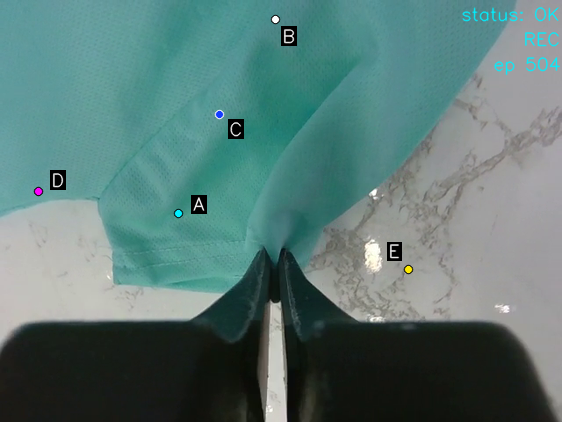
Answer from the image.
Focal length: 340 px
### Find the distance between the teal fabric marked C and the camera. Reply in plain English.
In camera coordinates, the teal fabric marked C has a depth of 13 centimeters.

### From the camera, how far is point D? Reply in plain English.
Point D has a depth from the camera of 15 centimeters.

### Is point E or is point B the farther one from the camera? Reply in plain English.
When point E and point B are compared by camera distance, the farther is point E.

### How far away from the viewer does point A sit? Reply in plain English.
The depth of point A is 15 centimeters.

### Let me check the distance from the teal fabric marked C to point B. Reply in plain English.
The distance separating the teal fabric marked C and point B is roughly 4 centimeters.

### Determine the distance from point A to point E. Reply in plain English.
A string stretched from point A to point E would measure 11 centimeters.

